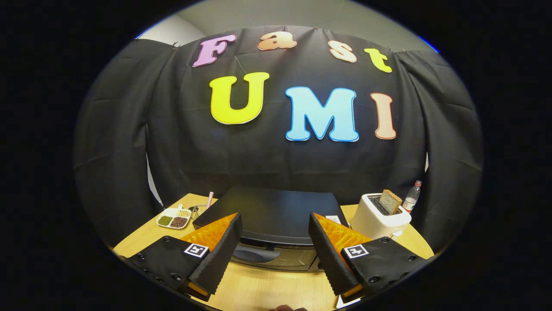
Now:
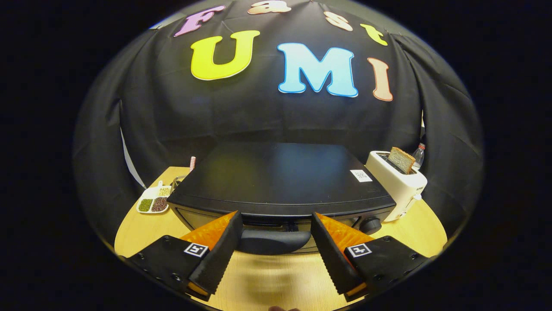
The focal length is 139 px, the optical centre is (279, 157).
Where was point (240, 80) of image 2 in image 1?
[253, 125]
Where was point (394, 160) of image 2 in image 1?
[384, 202]
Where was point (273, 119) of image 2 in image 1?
[280, 164]
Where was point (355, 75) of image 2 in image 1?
[357, 117]
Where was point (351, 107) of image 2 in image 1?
[352, 151]
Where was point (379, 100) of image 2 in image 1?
[381, 139]
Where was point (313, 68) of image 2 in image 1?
[317, 114]
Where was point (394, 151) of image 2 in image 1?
[385, 193]
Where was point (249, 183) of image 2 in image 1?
[246, 221]
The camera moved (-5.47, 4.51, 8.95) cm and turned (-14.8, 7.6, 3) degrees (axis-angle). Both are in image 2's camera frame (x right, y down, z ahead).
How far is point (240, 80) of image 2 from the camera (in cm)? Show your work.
Same point in image 1: (253, 125)
Lens distortion: too large to triangulate
Estimated depth ~ 43.9 cm
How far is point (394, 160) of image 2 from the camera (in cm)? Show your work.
Same point in image 1: (384, 202)
Lens distortion: too large to triangulate
Estimated depth ~ 31.0 cm
